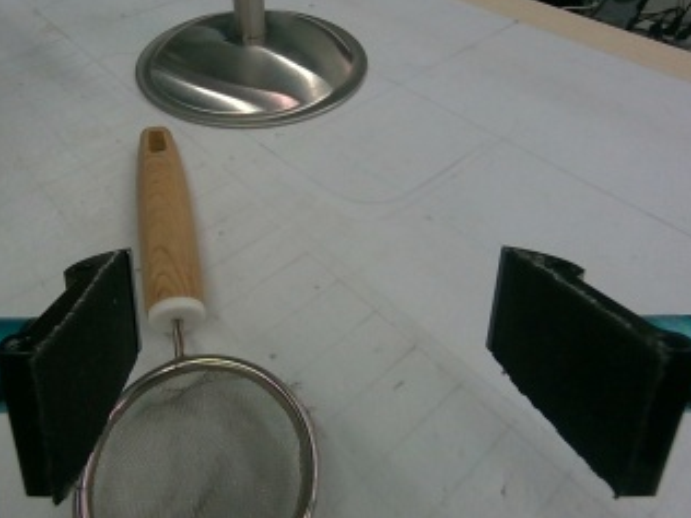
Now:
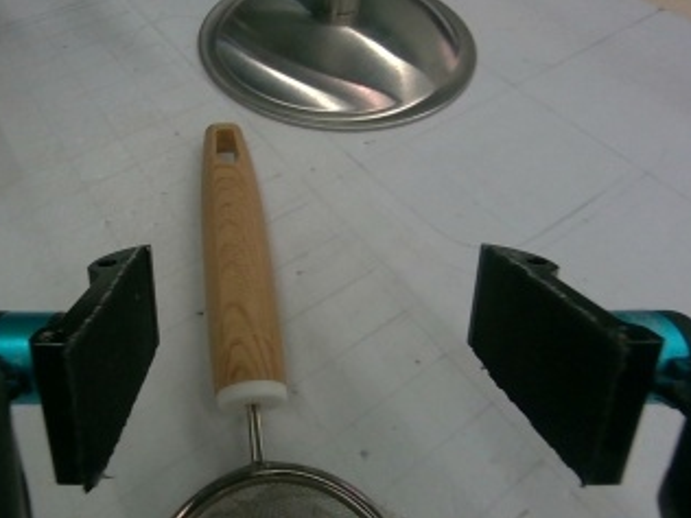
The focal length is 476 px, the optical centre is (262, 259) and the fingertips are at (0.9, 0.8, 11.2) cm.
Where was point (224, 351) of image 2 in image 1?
[152, 281]
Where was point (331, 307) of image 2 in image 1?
[246, 255]
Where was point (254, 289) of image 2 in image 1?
[176, 236]
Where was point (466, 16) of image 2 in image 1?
[357, 34]
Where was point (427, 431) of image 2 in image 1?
[324, 335]
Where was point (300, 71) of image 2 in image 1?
[220, 84]
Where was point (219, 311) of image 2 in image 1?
[148, 255]
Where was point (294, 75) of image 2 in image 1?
[214, 88]
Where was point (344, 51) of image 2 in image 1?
[257, 66]
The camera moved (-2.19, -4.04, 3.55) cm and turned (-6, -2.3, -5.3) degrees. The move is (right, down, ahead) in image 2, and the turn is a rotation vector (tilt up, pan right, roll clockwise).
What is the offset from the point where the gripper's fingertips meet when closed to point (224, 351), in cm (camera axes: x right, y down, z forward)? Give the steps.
Same point in image 1: (152, 281)
Lens distortion: small
With the camera's turn undone = (152, 281) rotated by (6, 2.3, 5.3) degrees = (173, 222)
Disparity in y = 222 - 351 = -129 px
Pixels from centre = 222 - 259 = -37 px
Depth = (focal length × move down - pixels from centre × move ahead) / disparity = (476 × (-4.04) - (-37) × 3.55) / (-129) = (-1923.04 - (-131.35)) / (-129) = -1791.69 / (-129) = 13.9 cm
Right of the camera = (x - centre x) × depth / focal length = (224 - 262) × 13.9 / 476 = -1.1 cm
Down from the camera = (y - centre y) × depth / focal length = (351 - 259) × 13.9 / 476 = 2.7 cm
Offset = (right, down, depth) - fingertips = (-1.1, 2.7, 13.9) - (0.9, 0.8, 11.2) = (-2.0, 1.9, 2.7) cm
Is that point where the fingertips would close? no
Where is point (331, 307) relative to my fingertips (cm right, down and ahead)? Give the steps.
Same point in image 1: (246, 255)
Lens distortion: small
With the camera's turn undone = (246, 255) rotated by (6, 2.3, 5.3) degrees = (268, 204)
Disparity in y = 204 - 307 = -103 px
Pixels from centre = 204 - 259 = -55 px
Depth = (focal length × move down - pixels from centre × move ahead) / disparity = (476 × (-4.04) - (-55) × 3.55) / (-103) = (-1923.04 - (-195.25)) / (-103) = -1727.79 / (-103) = 16.8 cm
Right of the camera = (x - centre x) × depth / focal length = (331 - 262) × 16.8 / 476 = 2.4 cm
Down from the camera = (y - centre y) × depth / focal length = (307 - 259) × 16.8 / 476 = 1.7 cm
Offset = (right, down, depth) - fingertips = (2.4, 1.7, 16.8) - (0.9, 0.8, 11.2) = (1.5, 0.9, 5.6) cm
Is that point where the fingertips would close? no
